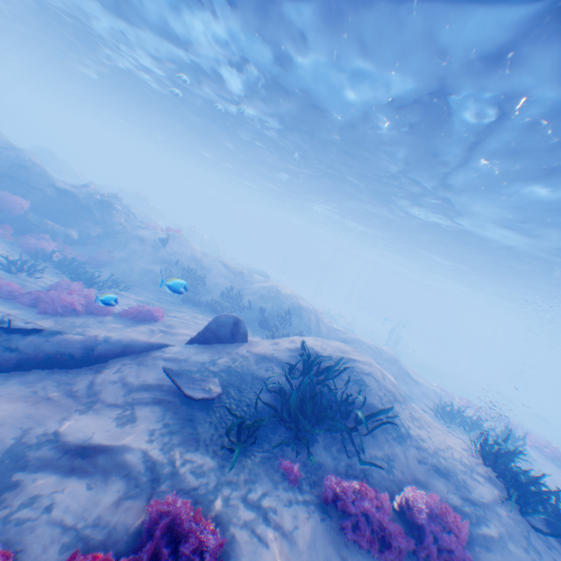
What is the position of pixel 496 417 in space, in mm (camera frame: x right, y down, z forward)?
(13637, 8658, 17703)

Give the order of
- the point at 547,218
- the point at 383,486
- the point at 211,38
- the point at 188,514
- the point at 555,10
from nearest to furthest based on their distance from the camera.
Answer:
the point at 188,514 < the point at 383,486 < the point at 555,10 < the point at 211,38 < the point at 547,218

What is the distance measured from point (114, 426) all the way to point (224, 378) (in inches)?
98.0

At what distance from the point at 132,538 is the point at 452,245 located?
3036 cm

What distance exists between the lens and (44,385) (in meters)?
5.88

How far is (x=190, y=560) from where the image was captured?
3332 mm

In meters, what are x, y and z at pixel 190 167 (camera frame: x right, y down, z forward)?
(-17.57, -22.02, 54.84)

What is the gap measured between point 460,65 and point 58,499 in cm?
1377

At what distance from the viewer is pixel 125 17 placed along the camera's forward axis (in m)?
14.4

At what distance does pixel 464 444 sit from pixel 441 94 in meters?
11.4

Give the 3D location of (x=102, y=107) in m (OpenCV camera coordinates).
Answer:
(-24.07, -23.36, 37.84)

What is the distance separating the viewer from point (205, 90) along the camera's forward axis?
1844 cm

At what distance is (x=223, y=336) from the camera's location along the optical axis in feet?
28.3

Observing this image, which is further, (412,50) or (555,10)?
(412,50)

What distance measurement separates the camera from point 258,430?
579 cm

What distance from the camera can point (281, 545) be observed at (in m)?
4.01

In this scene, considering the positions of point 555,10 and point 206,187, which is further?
point 206,187

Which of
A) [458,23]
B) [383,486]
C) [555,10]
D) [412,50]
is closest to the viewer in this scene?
[383,486]

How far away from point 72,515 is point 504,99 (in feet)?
47.6

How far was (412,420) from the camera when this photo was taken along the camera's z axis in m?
7.54

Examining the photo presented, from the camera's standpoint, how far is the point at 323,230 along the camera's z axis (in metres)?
56.0

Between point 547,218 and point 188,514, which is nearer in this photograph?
point 188,514

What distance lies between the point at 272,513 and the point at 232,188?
57.6 m
